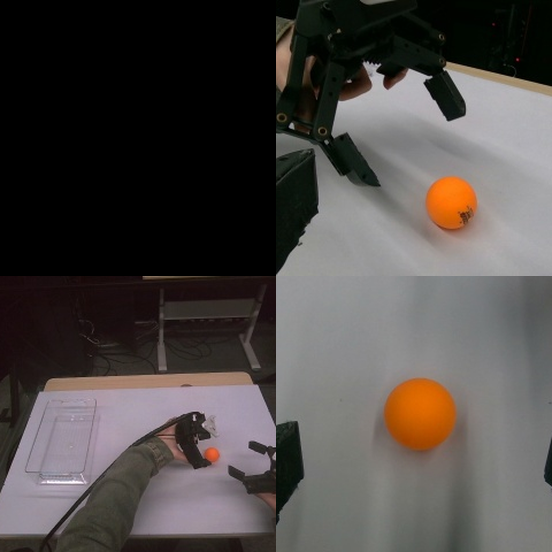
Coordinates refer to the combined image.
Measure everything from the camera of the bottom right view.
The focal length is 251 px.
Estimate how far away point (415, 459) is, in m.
0.16
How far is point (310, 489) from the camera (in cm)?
15.9
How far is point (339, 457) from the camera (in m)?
0.16
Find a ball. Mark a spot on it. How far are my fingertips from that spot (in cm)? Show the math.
Where the fingertips would meet: pixel (422, 430), depth ≈ 11.4 cm
Ball: pixel (420, 414), depth ≈ 12.7 cm
Forward = object depth - fingertip depth = 12.7 - 11.4 = 1.3 cm
Right of the fingertips ≈ 0.0 cm
Down from the fingertips ≈ -0.7 cm
Total distance = sqrt(forward^2 + right^2 + down^2) = sqrt(1.3^2 + 0.0^2 + (-0.7)^2) = 1.5 cm
